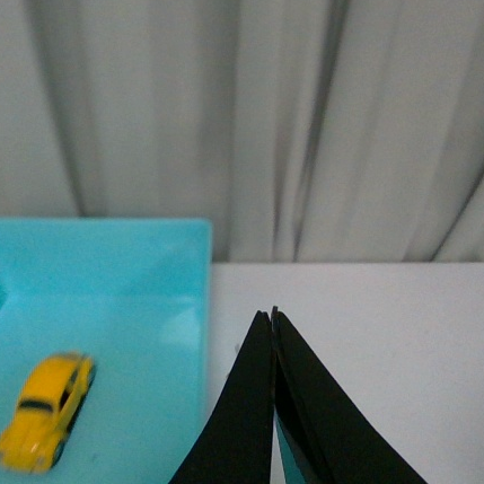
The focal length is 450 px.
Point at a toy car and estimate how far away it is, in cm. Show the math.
Location: (45, 412)
Endpoints: (18, 398), (71, 424)
Span in pixels = √((71 - 18)² + (424 - 398)²) = 59 px
Physical span ≈ 4.7 cm
Distance = focal length · physical span / span in pixels = 450 · 4.7 / 59 = 35.8 cm
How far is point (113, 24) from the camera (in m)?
0.387
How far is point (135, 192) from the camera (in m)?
0.488
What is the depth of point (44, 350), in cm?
44.5
